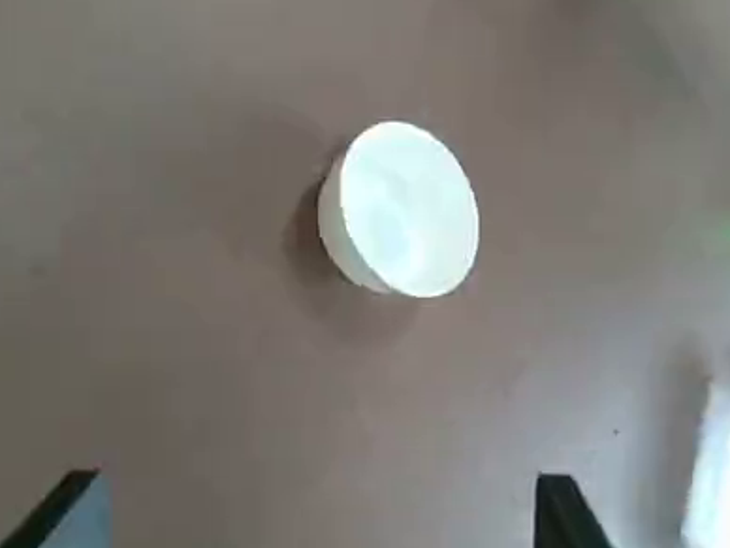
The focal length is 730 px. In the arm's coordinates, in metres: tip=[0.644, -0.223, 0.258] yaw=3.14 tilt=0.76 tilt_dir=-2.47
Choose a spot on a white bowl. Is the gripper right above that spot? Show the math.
White bowl: at (396, 198)
Spot straight below the gripper: (37, 484)
Offset right in the image ≈ 0.220 m
Offset up in the image ≈ 0.200 m
Image right, in the arm's axes = (cos(yaw), sin(yaw)) = (cos(3.14), sin(3.14)) = (-1.000, 0.002)
Image up, in the arm's axes = (-sin(yaw), cos(yaw)) = (-0.002, -1.000)
Move = offset right × image right + offset up × image up = 0.220 × (-1.000, 0.002) + 0.200 × (-0.002, -1.000) = (-0.220, -0.200) m
Goal = tip + move = (0.644, -0.223) + (-0.220, -0.200) = (0.424, -0.423) m
Distance to move = √((-0.220)² + (-0.200)²) = 0.297 m
Lined up (within 0.02 m)? 0.297 ≥ 0.02, so no
